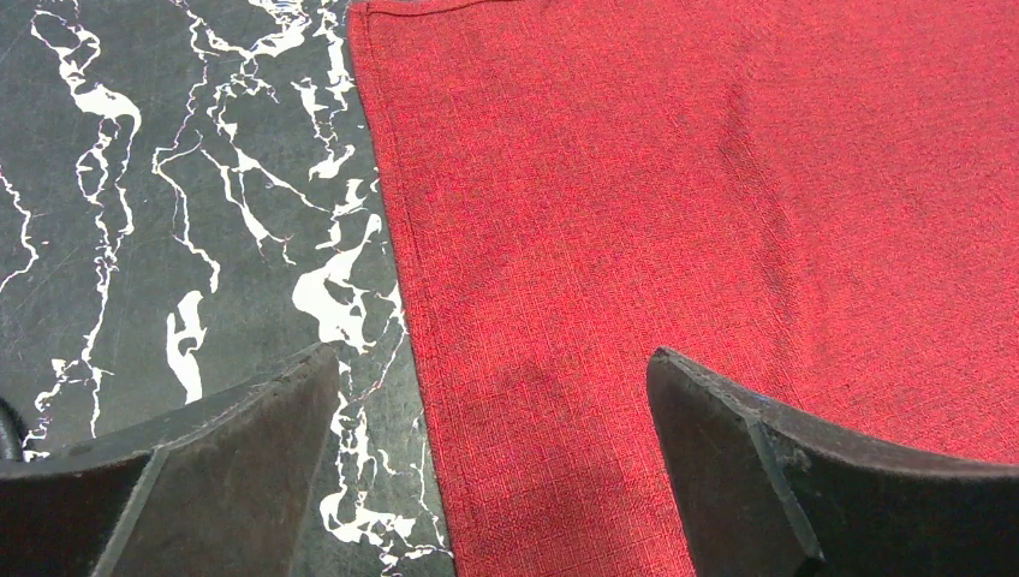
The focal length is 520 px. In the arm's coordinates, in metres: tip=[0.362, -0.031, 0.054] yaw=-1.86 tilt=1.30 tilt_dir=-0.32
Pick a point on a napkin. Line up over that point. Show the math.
Napkin: at (672, 180)
Where the gripper would land: (480, 391)
Gap right in the image ~ 0.086 m
Gap up in the image ~ 0.098 m
Image right, in the arm's axes = (cos(yaw), sin(yaw)) = (cos(-1.86), sin(-1.86)) = (-0.285, -0.958)
Image up, in the arm's axes = (-sin(yaw), cos(yaw)) = (0.958, -0.285)
Move = gap right * image right + gap up * image up = 0.086 * (-0.285, -0.958) + 0.098 * (0.958, -0.285) = (0.069, -0.110) m
Goal = tip + move = (0.362, -0.031) + (0.069, -0.110) = (0.431, -0.141) m
Distance to move = sqrt(0.069**2 + (-0.110)**2) = 0.130 m
Lined up before the move (within 0.02 m)? 0.130 >= 0.02, so no
